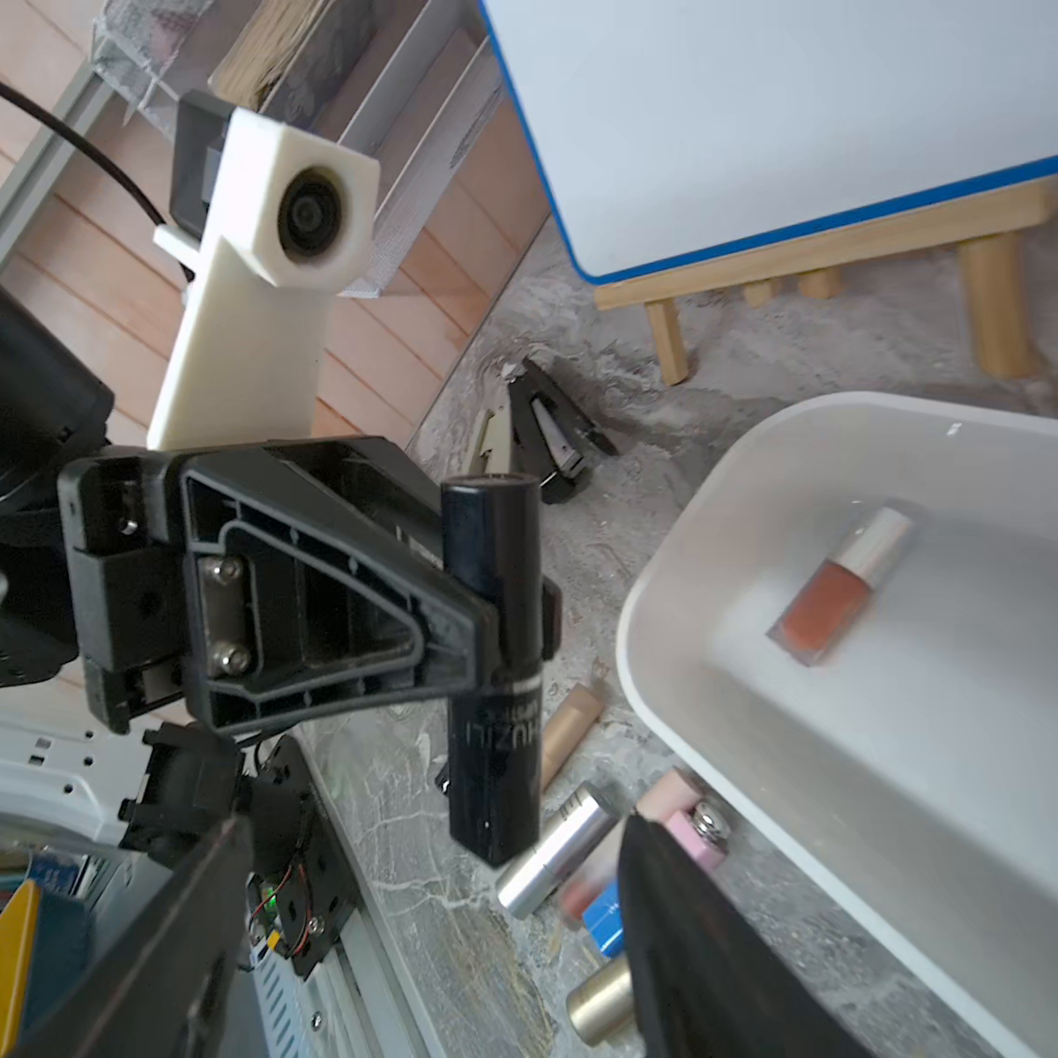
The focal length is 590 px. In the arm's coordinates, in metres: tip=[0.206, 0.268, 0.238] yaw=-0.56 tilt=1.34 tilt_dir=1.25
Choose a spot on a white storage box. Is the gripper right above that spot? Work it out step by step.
White storage box: at (1003, 733)
Spot straight below the gripper: (895, 1017)
Error right in the picture ~ 0.073 m
Error up in the picture ~ 0.070 m
Picture right, in the arm's axes = (cos(yaw), sin(yaw)) = (cos(-0.56), sin(-0.56)) = (0.847, -0.531)
Picture up, in the arm's axes = (-sin(yaw), cos(yaw)) = (0.531, 0.847)
Move = error right * picture right + error up * picture up = 0.073 * (0.847, -0.531) + 0.070 * (0.531, 0.847) = (0.099, 0.021) m
New position = tip + move = (0.206, 0.268) + (0.099, 0.021) = (0.305, 0.289) m
Distance to move = sqrt(0.099**2 + 0.021**2) = 0.101 m
Lined up (within 0.02 m)? 0.101 >= 0.02, so no
